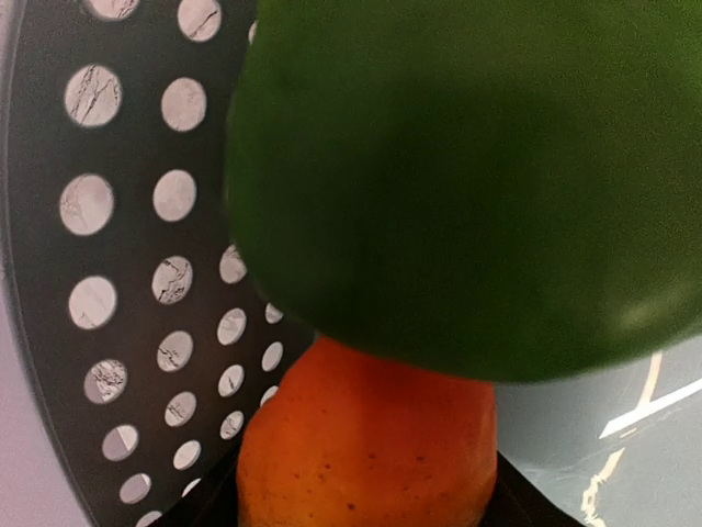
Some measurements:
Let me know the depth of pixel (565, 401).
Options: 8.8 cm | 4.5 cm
8.8 cm

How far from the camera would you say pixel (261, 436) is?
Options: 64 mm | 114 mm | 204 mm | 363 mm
64 mm

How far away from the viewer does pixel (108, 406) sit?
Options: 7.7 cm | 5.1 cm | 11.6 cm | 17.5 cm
5.1 cm

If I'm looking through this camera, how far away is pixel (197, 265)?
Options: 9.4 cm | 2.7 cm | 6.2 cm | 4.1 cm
6.2 cm

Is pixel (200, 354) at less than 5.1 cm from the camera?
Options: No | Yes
No

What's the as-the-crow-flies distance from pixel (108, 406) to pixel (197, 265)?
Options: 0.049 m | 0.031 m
0.031 m

